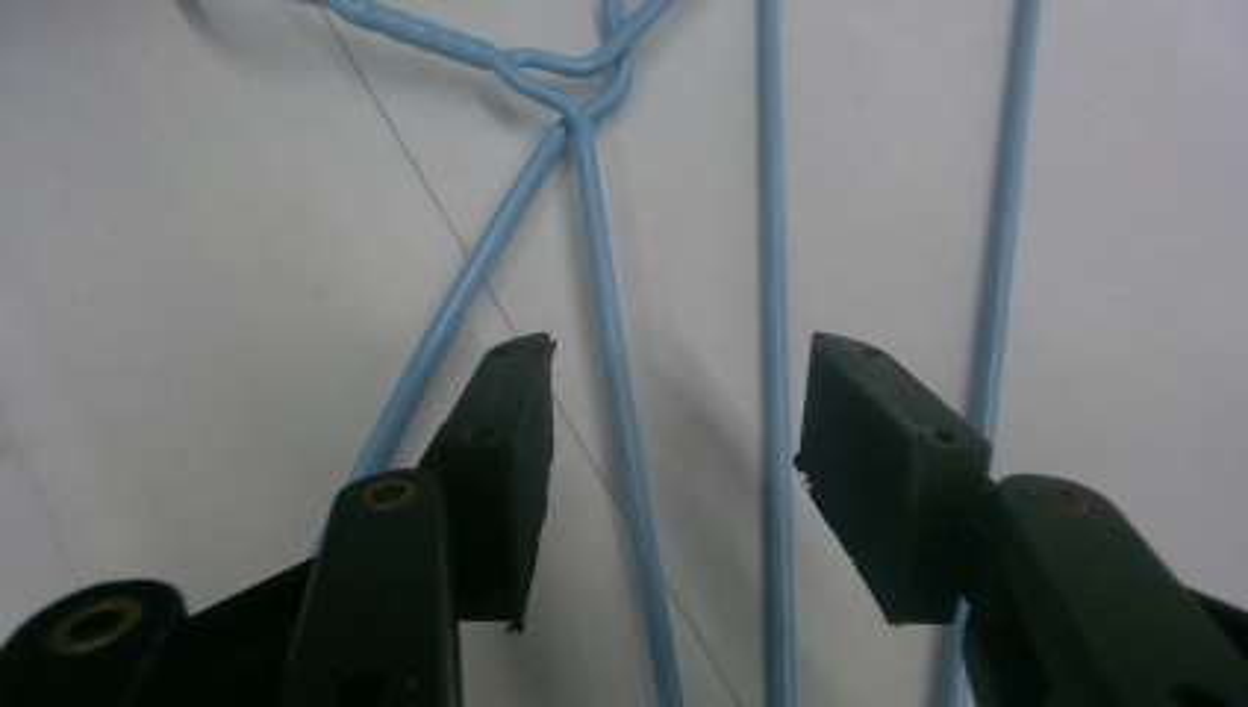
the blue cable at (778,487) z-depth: 0.129 m
